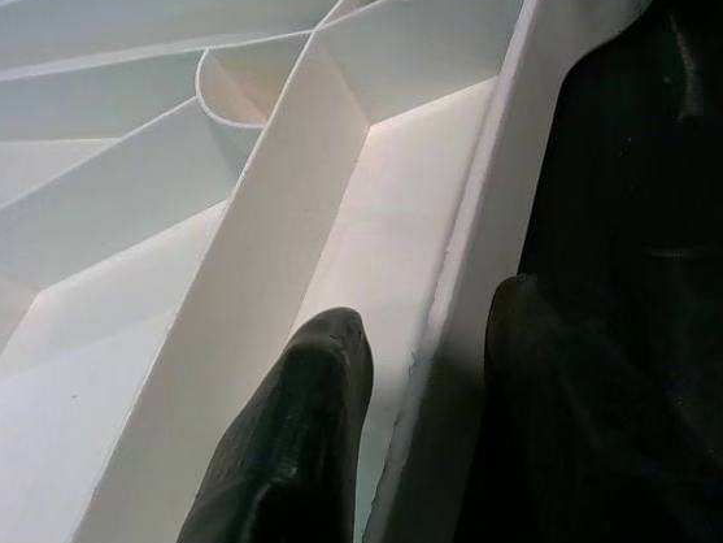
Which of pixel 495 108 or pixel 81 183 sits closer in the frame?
pixel 495 108

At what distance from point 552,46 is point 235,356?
0.102m

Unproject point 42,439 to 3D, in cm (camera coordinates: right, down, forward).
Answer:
(-9.6, 5.0, 16.2)

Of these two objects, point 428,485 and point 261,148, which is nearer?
point 428,485

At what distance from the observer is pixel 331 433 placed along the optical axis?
0.068 meters

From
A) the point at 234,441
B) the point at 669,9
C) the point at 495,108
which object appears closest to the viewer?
the point at 234,441

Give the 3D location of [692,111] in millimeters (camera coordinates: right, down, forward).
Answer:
(74, -36, 115)

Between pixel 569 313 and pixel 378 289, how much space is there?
0.058 meters

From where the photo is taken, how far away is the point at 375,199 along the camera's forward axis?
0.146 meters

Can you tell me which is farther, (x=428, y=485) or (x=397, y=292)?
(x=397, y=292)

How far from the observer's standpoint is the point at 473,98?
14.8 cm

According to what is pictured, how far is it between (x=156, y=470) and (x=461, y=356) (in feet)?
0.209

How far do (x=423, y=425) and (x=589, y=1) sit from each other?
10.7cm

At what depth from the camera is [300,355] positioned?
8.0 cm

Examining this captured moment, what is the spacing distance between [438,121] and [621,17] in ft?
0.172

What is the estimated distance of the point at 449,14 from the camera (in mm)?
133

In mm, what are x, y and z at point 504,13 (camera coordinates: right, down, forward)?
(35, -64, 129)

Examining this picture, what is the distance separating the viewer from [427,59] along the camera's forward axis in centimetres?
14.5

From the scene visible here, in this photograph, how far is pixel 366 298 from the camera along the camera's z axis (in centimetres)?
13.1

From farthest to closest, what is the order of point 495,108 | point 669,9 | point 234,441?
point 669,9, point 495,108, point 234,441

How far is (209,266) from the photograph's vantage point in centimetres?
12.1

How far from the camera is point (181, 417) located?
0.357ft
